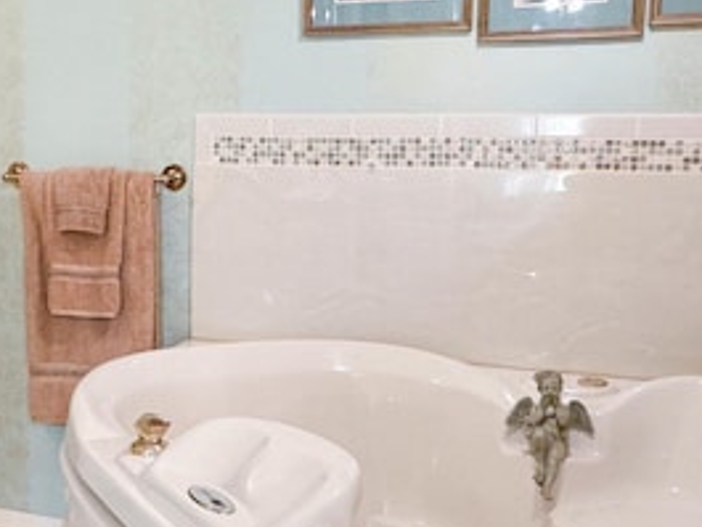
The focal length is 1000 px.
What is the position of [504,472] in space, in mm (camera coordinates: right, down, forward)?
(311, 440, 2189)

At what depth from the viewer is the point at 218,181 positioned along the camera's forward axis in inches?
104

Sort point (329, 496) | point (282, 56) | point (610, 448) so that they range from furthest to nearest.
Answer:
1. point (282, 56)
2. point (610, 448)
3. point (329, 496)

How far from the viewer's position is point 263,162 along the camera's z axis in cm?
261

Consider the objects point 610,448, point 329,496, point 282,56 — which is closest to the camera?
point 329,496

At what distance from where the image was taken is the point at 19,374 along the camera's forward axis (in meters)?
2.84

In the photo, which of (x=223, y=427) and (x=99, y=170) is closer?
(x=223, y=427)

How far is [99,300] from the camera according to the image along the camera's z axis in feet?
8.50

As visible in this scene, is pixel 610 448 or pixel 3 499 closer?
pixel 610 448

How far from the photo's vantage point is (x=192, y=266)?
8.78ft

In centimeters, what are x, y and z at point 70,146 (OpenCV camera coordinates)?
(-78, -33, 272)

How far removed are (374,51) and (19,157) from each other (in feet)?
3.41

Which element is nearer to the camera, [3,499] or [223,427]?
[223,427]

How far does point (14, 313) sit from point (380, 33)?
1301mm

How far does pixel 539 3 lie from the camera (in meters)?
2.44

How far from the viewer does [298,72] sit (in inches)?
102

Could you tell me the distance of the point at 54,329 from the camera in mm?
2652

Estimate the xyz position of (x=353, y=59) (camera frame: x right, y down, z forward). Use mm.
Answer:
(-2, -508, 2559)

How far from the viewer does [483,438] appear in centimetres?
225

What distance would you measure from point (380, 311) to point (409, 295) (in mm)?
84

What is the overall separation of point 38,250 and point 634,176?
149 centimetres

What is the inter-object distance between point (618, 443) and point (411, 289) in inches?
24.8

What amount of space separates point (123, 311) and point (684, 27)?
1.48 meters
